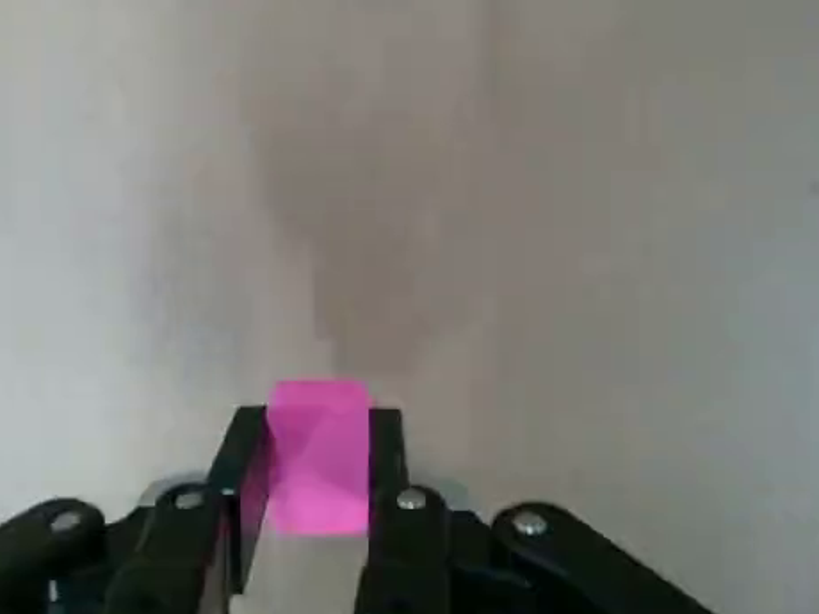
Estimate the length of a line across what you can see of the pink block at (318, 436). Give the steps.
Actual span ≈ 3.3 cm
Opposite edges: (318, 381), (318, 534)
Span in the image = 534 − 381 = 153 px
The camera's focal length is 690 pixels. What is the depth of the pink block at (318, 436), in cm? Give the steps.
Depth = focal length × actual span ÷ span in the image = 690 × 3.3 ÷ 153 = 14.9 cm
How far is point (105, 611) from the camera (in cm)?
7.7
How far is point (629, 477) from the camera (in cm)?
20.5
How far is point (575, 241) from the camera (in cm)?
18.9
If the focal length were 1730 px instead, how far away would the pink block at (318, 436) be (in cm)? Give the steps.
Depth = focal length × actual span ÷ span in the image = 1730 × 3.3 ÷ 153 = 37.3 cm
